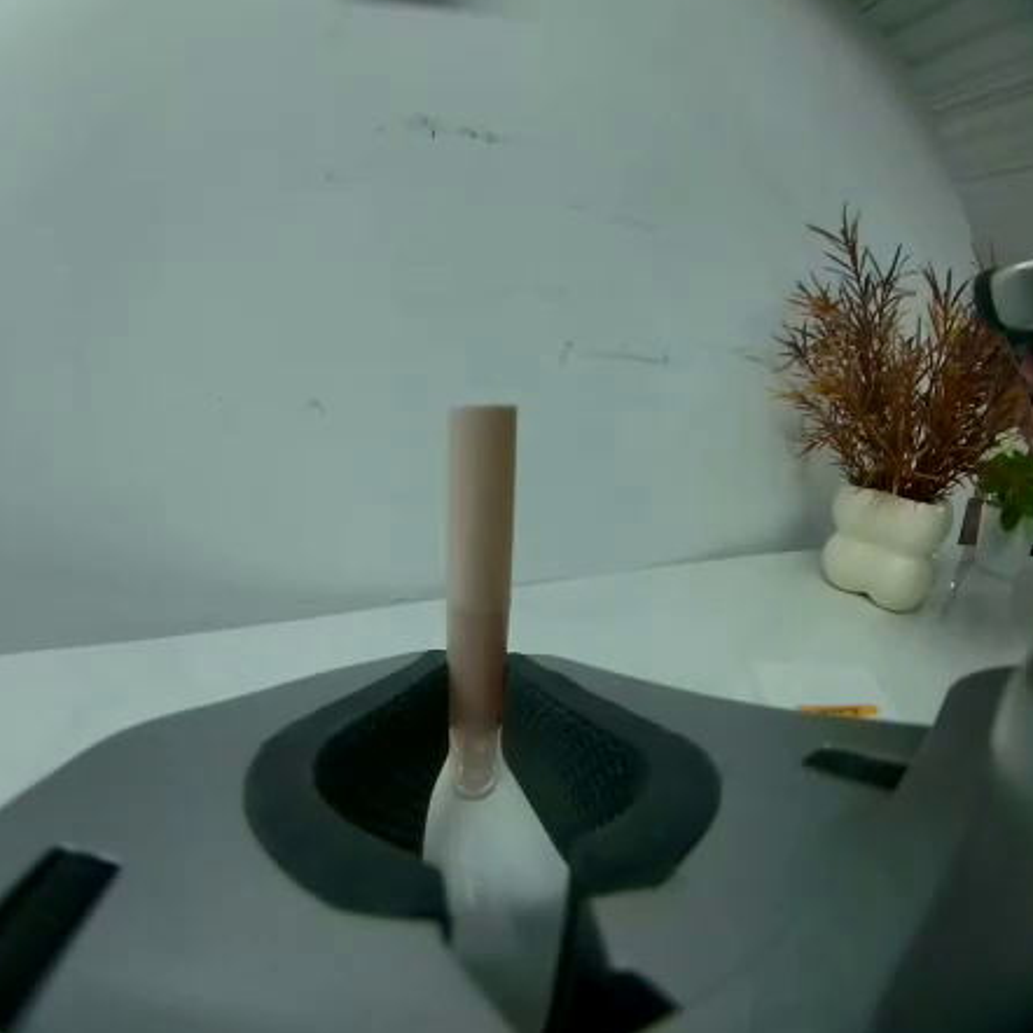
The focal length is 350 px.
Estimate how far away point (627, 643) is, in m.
0.174
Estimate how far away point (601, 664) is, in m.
0.160
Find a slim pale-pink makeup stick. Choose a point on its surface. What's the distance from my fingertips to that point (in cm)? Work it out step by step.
Where the fingertips would meet: at (494, 641), depth ≈ 11.0 cm
Slim pale-pink makeup stick: at (482, 433), depth ≈ 8.5 cm
Forward = object depth − fingertip depth = 8.5 − 11.0 = -2.5 cm
Right of the fingertips ≈ -0.5 cm
Down from the fingertips ≈ -6.5 cm
Total distance = √(forward² + right² + down²) = √((-2.5)² + (-0.5)² + (-6.5)²) = 7.0 cm
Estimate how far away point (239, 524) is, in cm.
20.2
